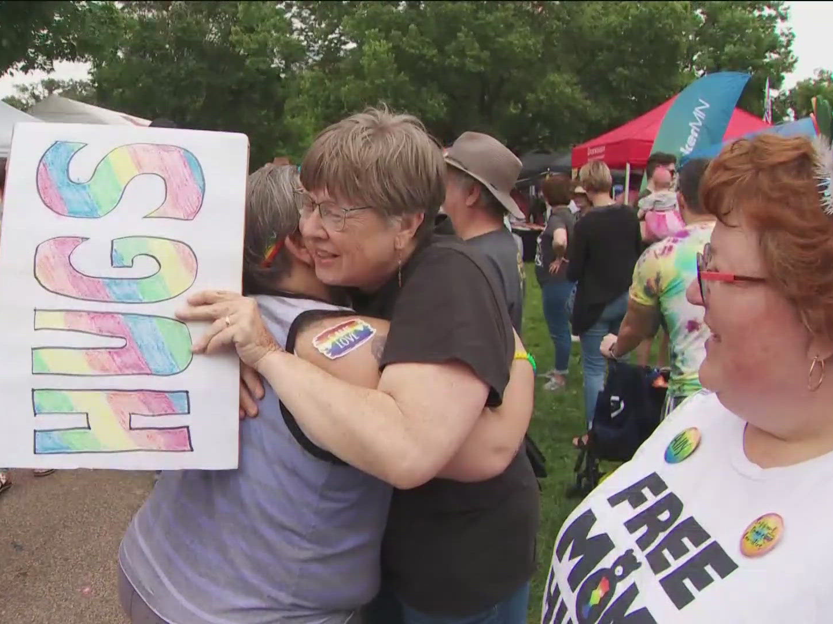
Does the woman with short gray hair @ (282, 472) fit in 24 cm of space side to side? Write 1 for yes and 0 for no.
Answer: 0
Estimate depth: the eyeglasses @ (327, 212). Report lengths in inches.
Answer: Estimated at 49.3 in.
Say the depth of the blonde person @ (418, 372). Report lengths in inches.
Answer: 45.4 in or so.
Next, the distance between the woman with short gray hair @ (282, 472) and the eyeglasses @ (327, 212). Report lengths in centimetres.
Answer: Estimated: 34.5 cm.
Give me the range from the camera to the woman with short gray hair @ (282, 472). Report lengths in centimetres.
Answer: The woman with short gray hair @ (282, 472) sits about 125.3 cm away.
